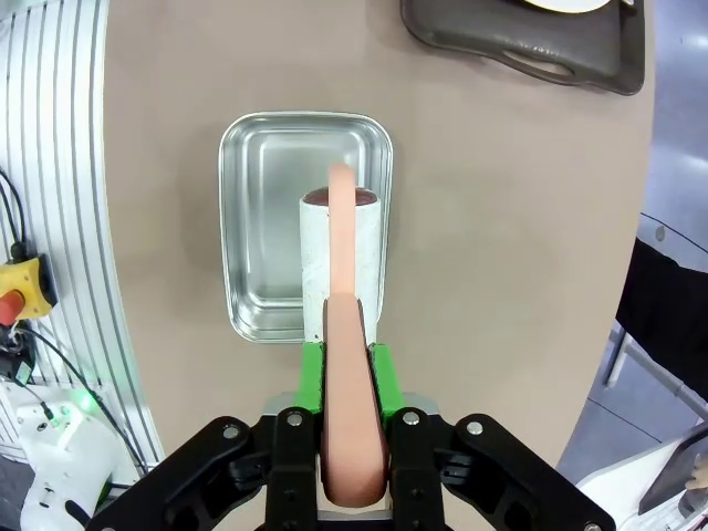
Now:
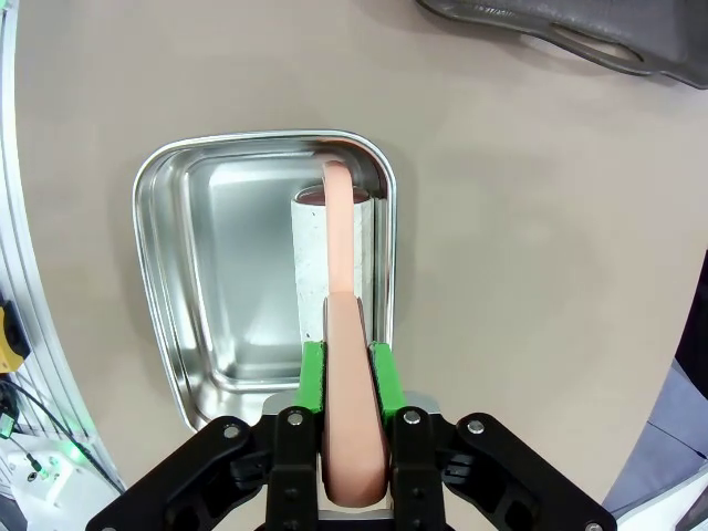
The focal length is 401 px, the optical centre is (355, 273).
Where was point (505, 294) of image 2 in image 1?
[466, 242]
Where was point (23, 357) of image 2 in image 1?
[51, 306]
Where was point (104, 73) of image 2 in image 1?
[185, 62]
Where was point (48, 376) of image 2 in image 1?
[71, 325]
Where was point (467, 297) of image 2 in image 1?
[438, 241]
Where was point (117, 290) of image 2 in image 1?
[177, 225]
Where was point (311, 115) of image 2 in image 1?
[335, 105]
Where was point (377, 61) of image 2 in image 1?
[381, 71]
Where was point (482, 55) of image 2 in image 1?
[454, 70]
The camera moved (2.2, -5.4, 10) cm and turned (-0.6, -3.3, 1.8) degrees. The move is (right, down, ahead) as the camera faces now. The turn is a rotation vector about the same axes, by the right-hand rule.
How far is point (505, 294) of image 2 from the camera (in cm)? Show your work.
In image 1: (466, 242)
Lens distortion: too large to triangulate
Depth ≈ 27.9 cm
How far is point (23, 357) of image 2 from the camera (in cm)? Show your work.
In image 1: (51, 306)
Lens distortion: too large to triangulate
Depth ≈ 38.2 cm
